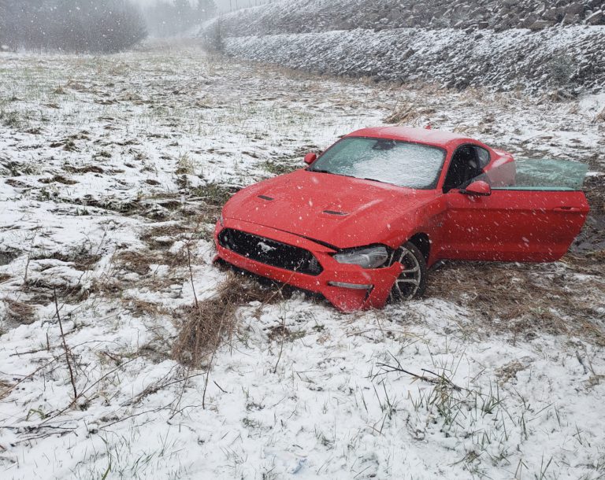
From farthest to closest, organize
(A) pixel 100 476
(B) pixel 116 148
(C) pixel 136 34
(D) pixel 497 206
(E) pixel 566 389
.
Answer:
1. (C) pixel 136 34
2. (B) pixel 116 148
3. (D) pixel 497 206
4. (E) pixel 566 389
5. (A) pixel 100 476

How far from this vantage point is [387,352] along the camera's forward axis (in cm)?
284

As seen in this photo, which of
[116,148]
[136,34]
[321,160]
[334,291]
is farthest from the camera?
[136,34]

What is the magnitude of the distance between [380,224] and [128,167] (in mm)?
4717

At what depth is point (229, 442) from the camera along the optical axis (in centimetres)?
216

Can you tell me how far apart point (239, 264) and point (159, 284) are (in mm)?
733

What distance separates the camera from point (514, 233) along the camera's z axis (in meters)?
4.06

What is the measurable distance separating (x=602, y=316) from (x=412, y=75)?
16197 millimetres

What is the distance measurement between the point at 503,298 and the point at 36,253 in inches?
167

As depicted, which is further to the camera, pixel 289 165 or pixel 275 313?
pixel 289 165

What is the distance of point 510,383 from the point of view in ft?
8.50

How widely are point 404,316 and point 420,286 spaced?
0.41m

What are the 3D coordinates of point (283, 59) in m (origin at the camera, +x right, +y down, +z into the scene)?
(-1.33, -12.45, 29.64)

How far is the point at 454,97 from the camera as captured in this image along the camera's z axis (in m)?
14.4

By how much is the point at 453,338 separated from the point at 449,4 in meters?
21.9

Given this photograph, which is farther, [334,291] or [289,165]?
[289,165]

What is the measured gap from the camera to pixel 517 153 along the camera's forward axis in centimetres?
863

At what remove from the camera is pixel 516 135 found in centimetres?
973

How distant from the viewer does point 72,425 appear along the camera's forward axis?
2.19 meters

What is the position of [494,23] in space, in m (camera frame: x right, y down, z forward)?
(7.66, -8.67, 17.19)

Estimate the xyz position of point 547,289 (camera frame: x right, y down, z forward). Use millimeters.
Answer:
(2256, 460, 3957)

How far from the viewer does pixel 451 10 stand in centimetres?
1995

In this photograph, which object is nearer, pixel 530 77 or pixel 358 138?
pixel 358 138
